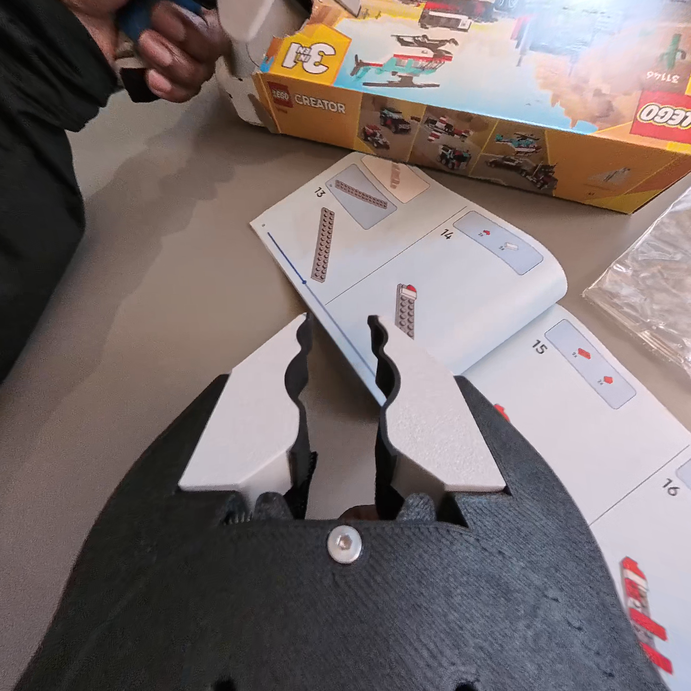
Relative to the camera, is the open instruction booklet located at column 441, row 284 farther off than the surface at column 119, row 266? Answer yes or no.
Answer:
No
Estimate the distance that separates the surface at column 119, row 266 and the open instruction booklet located at column 441, row 284. Measure in cm.
Answer:
24.2 cm
Say which is nearer to the lens: the surface at column 246, row 9 or the surface at column 177, row 483.
Answer:
The surface at column 177, row 483
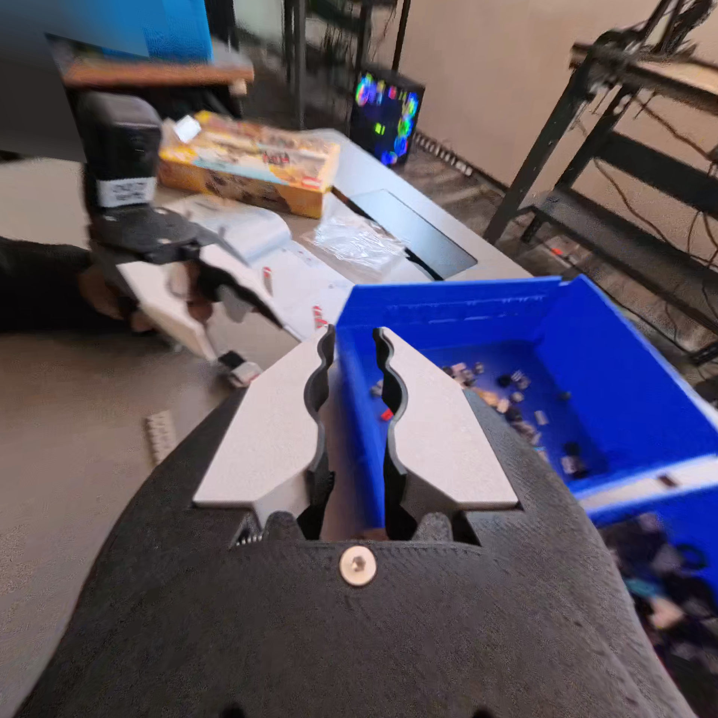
Relative to the camera, is the assembly located at column 239, row 369 farther off than the plastic bag located at column 353, row 241? Answer yes or no.
Answer:
No
Estimate the distance that separates the white plate located at column 159, row 435 and the assembly located at column 239, row 369. Measure in cm.
Answer:
9.0 cm
Say which is nearer to the lens: the white plate located at column 159, row 435 or the lego box located at column 248, row 171.
Answer:
The white plate
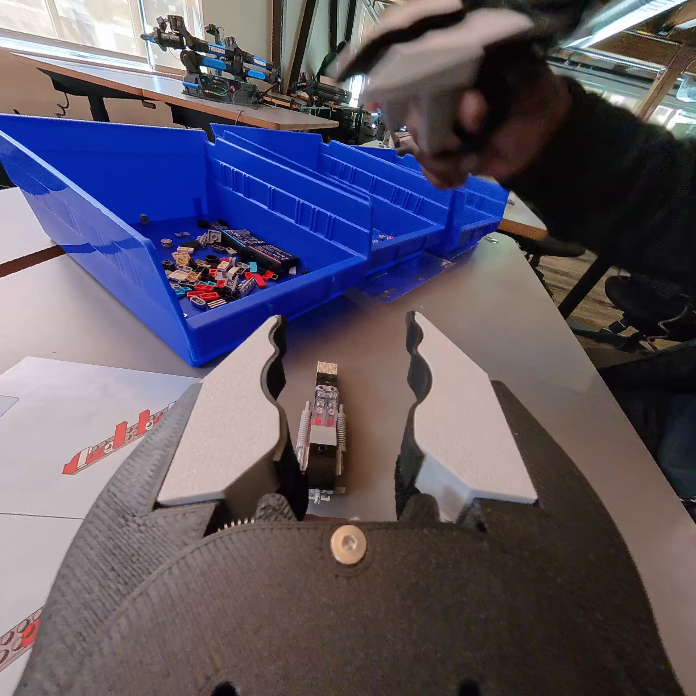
Relative to the camera, is the instruction booklet located at column 75, row 433 farther off than the black box located at column 260, row 248? Answer yes or no.
Answer:
No
Estimate the distance that separates the instruction booklet located at column 75, row 433 and the black box located at column 260, row 248. Measure in cm.
Answer:
25.6 cm
Say which is nearer to the lens: the surface at column 108, row 32 or the surface at column 383, row 533.
Answer:
The surface at column 383, row 533
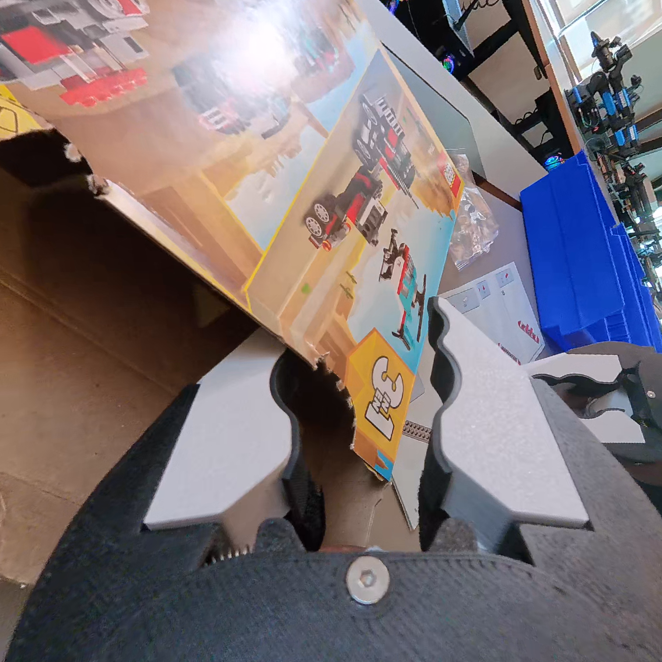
Relative to the camera, is the lego box located at column 228, row 112 farther off than the booklet located at column 505, row 308? Answer yes or no.
Answer:
No
Estimate the distance that separates the surface at column 341, row 408 and the booklet located at column 505, row 308. Measure in cm.
Answer:
30.7 cm
Say which is nearer to the lens: the surface at column 487, row 360 or the surface at column 236, row 209.
Answer:
The surface at column 487, row 360
